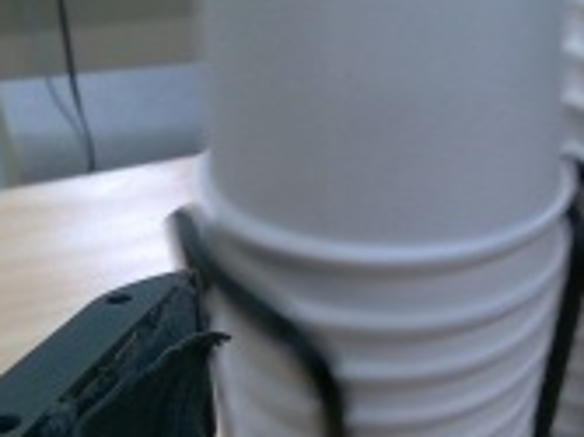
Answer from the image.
**Which of these two is further from the camera: pixel (148, 19), pixel (176, 201)?**
pixel (148, 19)

**Ranking pixel (19, 211) and pixel (232, 159) by distance from the camera, which comes out farther?**
pixel (19, 211)

**How much distance separates the camera from pixel (180, 424)? Use cm. Just the number.**
9.1

**How much distance separates the camera from pixel (389, 414)? Use cm. Just the number.**
16.3

**how far away is pixel (148, 19) from pixel (180, 424)
Use cm. Just the number.**
159.2

**Report the depth value at pixel (330, 145). Use cm. Just the number.**
14.2

**what's the real distance pixel (330, 145) to pixel (19, 211)
Use cm. Just the number.**
35.6

**how far pixel (389, 414) from pixel (176, 201)
Use cm. Just the number.**
32.2

